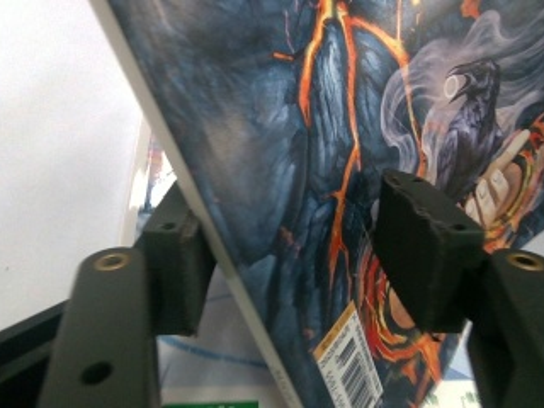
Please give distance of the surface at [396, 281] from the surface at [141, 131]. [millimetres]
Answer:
133 mm.
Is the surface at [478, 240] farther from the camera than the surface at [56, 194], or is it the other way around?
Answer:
The surface at [56, 194].
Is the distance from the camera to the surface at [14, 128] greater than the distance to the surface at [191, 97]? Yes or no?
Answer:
Yes.
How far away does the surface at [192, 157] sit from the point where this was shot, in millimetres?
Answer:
69 mm.
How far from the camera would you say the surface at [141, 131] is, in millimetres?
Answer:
171 mm.
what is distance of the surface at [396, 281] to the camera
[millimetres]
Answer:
91 mm.
